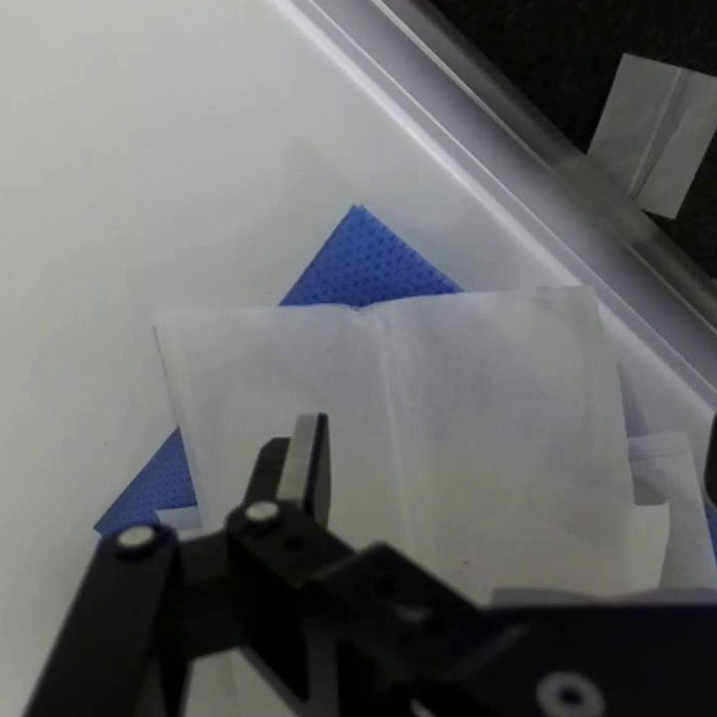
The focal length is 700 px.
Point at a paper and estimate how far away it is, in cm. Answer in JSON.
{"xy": [667, 101], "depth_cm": 98.1}
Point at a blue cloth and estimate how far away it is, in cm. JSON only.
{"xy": [366, 271], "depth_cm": 21.6}
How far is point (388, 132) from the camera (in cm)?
20.8
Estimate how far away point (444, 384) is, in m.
0.22
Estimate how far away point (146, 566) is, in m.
0.10
